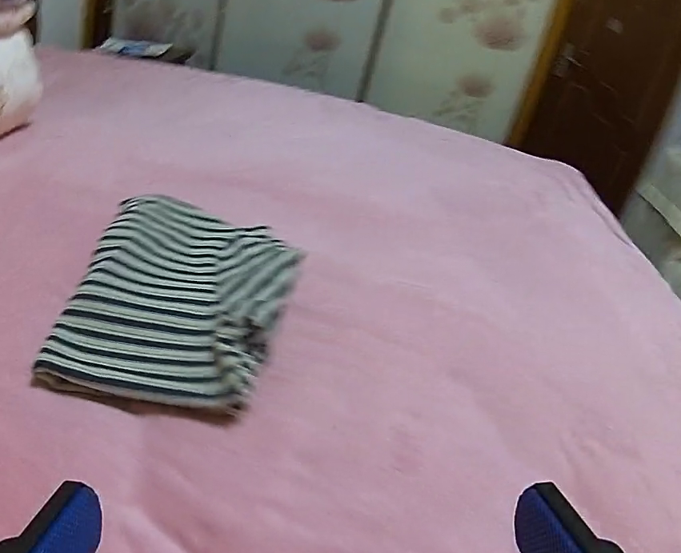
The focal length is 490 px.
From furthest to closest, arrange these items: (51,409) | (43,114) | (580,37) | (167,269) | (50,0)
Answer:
1. (580,37)
2. (50,0)
3. (43,114)
4. (167,269)
5. (51,409)

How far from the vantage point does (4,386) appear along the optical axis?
0.37 m

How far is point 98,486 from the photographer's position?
12.71 inches

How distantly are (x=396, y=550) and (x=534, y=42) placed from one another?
217.4 centimetres

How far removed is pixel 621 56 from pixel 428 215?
2439 millimetres

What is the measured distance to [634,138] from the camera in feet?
8.56

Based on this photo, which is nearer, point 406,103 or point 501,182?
point 501,182

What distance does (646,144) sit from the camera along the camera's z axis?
102.80 inches

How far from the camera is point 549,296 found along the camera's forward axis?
2.471ft

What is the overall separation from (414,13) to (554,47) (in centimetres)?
64.2

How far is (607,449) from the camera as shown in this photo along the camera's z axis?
49.2cm

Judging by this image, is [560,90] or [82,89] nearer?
[82,89]

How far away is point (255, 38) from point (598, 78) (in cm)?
193.2

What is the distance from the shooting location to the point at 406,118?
151.1cm

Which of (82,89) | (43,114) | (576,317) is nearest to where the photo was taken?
(576,317)

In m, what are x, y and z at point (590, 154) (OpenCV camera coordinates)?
(1.549, -0.796, 2.722)

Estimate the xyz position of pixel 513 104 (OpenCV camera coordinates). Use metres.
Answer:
(0.794, -0.807, 2.079)

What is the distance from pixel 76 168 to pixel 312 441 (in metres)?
0.64

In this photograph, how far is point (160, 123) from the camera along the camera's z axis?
1.01 meters

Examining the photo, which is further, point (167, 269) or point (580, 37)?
point (580, 37)

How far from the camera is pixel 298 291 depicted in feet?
1.96

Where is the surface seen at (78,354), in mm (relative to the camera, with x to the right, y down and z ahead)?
(-246, 68, 412)

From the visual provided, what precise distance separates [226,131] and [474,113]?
1443 mm
